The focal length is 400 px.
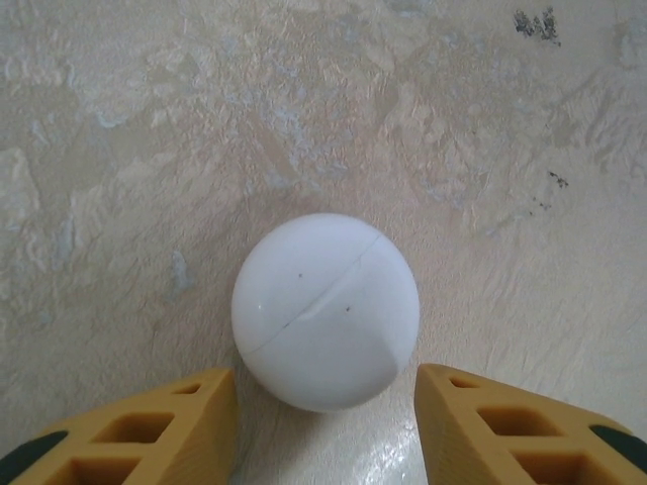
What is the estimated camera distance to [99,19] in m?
0.10

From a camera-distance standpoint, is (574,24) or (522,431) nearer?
(522,431)

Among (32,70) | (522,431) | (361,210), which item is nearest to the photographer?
(522,431)

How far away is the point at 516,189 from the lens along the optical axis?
0.508ft

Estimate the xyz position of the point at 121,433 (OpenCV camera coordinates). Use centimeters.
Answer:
(-3.4, 3.4, 6.8)

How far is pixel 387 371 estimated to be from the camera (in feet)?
0.32

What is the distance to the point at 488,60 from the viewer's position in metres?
0.16

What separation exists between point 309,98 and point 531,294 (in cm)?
10.9

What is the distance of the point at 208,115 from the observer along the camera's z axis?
0.11 m

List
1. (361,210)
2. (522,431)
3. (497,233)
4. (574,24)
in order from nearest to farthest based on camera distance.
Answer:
(522,431) < (361,210) < (497,233) < (574,24)

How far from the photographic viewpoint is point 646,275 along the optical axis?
0.18 metres

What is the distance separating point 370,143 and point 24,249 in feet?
0.33

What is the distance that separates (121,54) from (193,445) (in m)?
0.10

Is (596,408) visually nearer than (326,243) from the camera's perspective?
No

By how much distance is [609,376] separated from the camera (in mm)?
158

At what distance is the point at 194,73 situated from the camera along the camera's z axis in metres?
0.11

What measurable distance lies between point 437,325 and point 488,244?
3.9 cm

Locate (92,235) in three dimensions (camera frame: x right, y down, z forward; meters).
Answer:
(-0.054, -0.001, 0.094)

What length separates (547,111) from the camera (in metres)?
0.17

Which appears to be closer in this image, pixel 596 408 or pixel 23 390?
pixel 23 390

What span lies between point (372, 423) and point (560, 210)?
0.12 m

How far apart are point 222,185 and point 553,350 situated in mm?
135

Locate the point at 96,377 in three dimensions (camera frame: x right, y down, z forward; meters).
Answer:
(-0.051, 0.031, 0.089)
